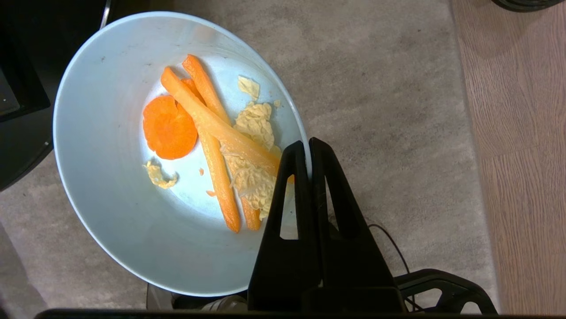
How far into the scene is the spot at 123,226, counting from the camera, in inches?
Looks like 5.6 in.
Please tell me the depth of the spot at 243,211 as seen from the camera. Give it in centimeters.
Estimated at 14.6 cm.
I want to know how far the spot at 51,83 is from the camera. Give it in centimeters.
Depth: 33.5 cm.
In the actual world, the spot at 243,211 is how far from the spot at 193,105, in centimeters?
Close to 5.8 cm.
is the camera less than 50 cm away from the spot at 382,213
no
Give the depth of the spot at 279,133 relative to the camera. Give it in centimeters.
14.4 cm, roughly.
